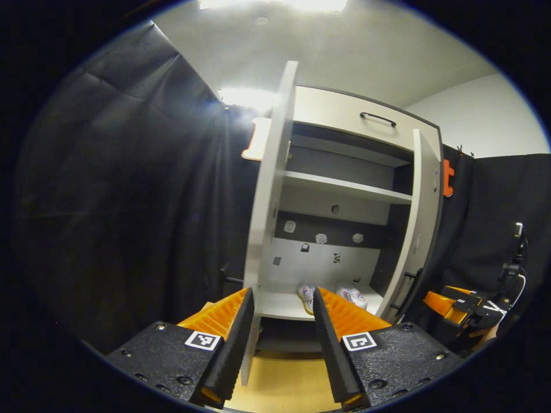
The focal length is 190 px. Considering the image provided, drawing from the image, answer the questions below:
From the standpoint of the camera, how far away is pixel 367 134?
0.410 meters

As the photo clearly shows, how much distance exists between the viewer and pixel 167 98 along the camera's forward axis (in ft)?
1.457

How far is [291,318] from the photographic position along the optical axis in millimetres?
469

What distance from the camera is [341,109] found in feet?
1.365

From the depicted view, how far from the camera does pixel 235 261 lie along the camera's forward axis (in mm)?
878

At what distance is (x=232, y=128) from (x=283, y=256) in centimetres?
81.2

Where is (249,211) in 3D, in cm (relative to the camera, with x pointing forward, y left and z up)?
(88.4, 12.4, -2.7)

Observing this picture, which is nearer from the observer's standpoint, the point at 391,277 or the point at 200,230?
the point at 391,277

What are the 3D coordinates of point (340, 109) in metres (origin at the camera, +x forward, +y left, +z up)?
(0.416, -0.174, 0.303)

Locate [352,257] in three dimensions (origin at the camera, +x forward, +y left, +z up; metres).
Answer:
(0.696, -0.320, -0.243)

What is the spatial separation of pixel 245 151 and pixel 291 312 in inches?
33.30

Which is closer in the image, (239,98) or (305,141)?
(305,141)

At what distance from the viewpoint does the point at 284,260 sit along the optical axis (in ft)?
2.363

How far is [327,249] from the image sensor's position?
2.298 feet

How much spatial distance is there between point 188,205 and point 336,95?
74.0cm

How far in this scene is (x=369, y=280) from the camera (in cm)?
69.9

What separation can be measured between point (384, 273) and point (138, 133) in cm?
102.2

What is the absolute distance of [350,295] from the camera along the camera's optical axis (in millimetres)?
507

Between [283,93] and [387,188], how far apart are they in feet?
2.296

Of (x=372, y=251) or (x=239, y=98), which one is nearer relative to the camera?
(x=372, y=251)

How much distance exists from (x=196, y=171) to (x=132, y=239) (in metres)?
0.456
